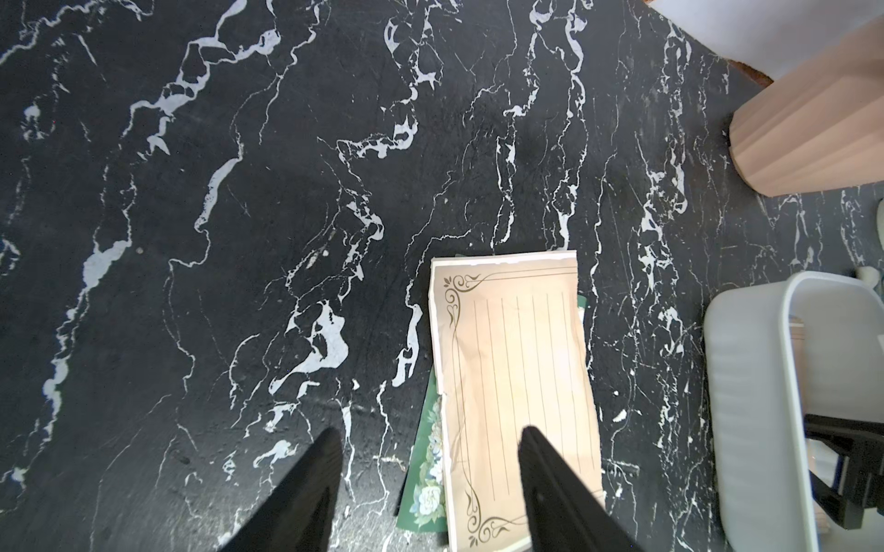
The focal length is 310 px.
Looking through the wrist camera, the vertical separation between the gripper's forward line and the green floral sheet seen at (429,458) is 106 millimeters down.
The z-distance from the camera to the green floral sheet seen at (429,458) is 202 millimeters.
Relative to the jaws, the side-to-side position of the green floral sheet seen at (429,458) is 2 millimeters to the left.
